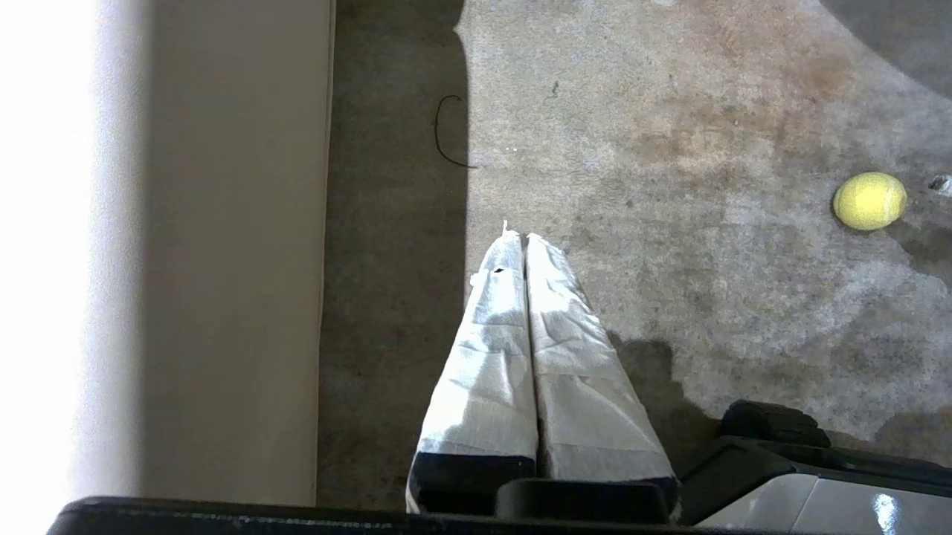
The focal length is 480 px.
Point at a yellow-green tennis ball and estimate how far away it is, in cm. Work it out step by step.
Position in the image: (871, 195)
Endpoints: (869, 172), (869, 229)
Size in pixels = 229 - 172 = 57 px
Physical size ≈ 6.5 cm
Distance = focal length * physical size / size in pixels = 480 * 6.5 / 57 = 54.7 cm
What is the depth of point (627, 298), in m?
0.592
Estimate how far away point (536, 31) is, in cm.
59.0
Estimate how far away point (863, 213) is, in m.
0.543
